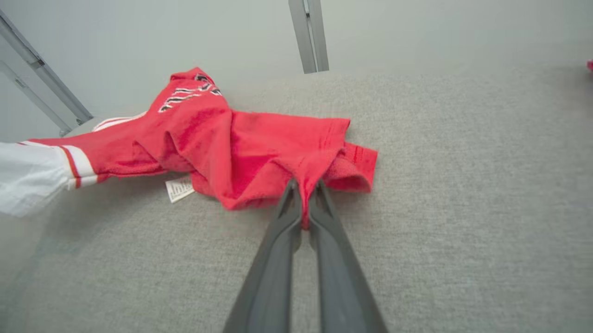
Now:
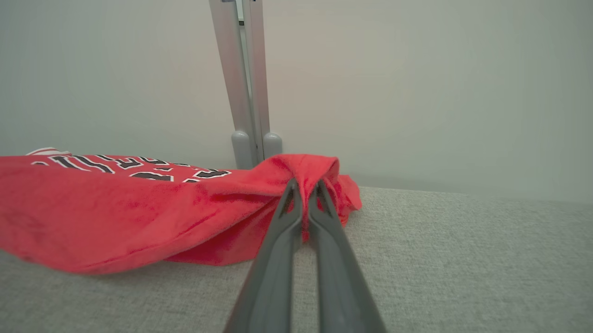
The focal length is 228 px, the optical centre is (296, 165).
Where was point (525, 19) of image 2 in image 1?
out of view
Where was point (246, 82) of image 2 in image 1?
[311, 29]
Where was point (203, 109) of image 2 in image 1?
[283, 58]
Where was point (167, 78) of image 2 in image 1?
[259, 40]
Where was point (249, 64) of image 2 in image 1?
[312, 14]
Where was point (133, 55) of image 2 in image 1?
[237, 28]
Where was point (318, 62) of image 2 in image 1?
out of view
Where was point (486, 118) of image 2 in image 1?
[502, 11]
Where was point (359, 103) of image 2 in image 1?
[395, 23]
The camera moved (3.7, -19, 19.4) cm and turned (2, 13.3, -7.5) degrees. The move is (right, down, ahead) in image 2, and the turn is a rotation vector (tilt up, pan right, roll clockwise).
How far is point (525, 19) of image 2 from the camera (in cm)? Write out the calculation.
Match in image 1: out of view, so can't triangulate
Depth: about 29.8 cm
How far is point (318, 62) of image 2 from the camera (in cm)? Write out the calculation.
Match in image 1: out of view, so can't triangulate
Depth: about 37.1 cm
